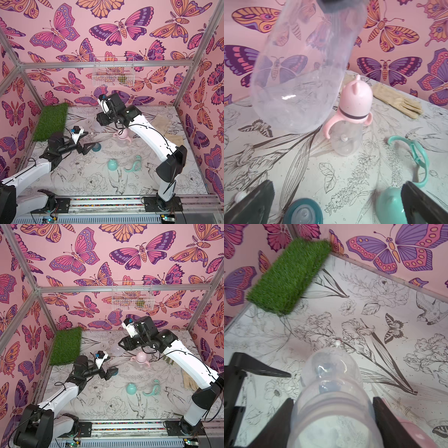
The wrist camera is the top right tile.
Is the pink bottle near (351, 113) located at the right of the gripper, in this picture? Yes
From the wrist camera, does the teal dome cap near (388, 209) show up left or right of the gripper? right
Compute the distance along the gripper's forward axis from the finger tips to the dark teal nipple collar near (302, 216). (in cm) 5.8
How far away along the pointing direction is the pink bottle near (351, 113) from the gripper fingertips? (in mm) 167
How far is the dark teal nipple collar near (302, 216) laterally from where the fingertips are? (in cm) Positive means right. -5.9
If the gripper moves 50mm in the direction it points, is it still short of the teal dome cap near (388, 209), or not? Yes
